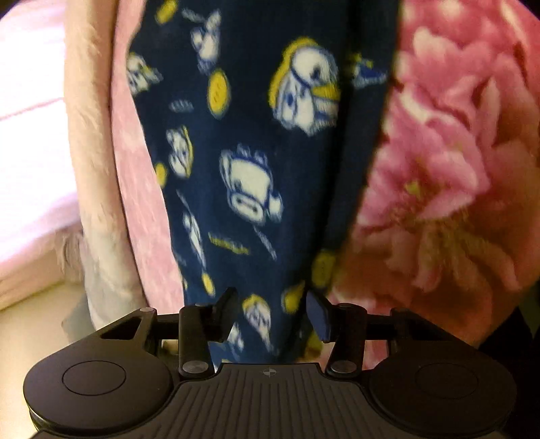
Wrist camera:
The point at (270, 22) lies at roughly 11cm from the camera.
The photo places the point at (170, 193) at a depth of 27cm.
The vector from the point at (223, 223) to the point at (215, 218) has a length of 1cm.
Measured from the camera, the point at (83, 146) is 50cm away.
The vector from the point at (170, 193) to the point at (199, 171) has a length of 7cm.
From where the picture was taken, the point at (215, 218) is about 23cm away.
